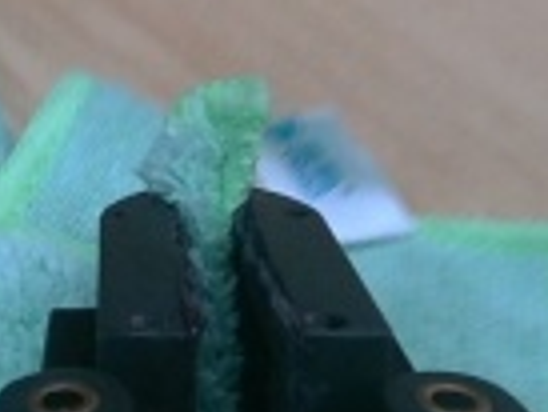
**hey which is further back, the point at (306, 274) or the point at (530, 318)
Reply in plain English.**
The point at (530, 318) is further away.

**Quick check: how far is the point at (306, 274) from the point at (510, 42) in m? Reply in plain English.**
Looks like 0.136 meters.

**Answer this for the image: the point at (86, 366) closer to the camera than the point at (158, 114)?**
Yes.

